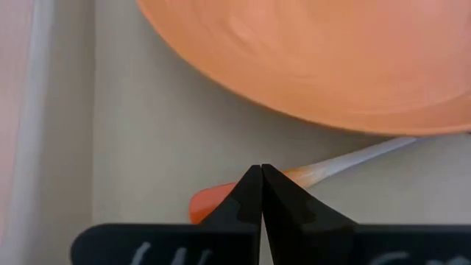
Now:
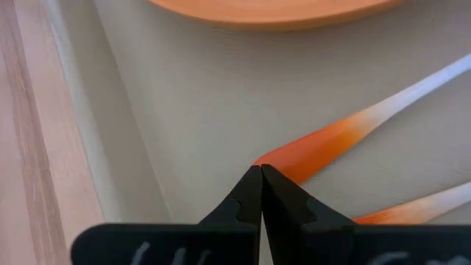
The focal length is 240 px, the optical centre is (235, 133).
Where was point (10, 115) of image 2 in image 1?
out of view
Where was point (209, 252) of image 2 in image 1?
on the gripper
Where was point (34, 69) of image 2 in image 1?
out of view
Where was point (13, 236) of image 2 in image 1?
out of view
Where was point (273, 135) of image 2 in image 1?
hidden
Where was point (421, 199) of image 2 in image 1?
out of view
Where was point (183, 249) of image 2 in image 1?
on the gripper
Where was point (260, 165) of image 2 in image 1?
on the gripper
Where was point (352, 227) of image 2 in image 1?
on the gripper
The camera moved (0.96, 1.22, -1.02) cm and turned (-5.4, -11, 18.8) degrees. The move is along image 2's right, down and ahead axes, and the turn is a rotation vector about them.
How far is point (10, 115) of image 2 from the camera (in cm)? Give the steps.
Match in image 1: out of view, so can't triangulate
Estimated depth ~ 16.0 cm
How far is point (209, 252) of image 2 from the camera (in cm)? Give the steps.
Match in image 1: it moves with the camera, so can't triangulate
Estimated depth ~ 3.6 cm
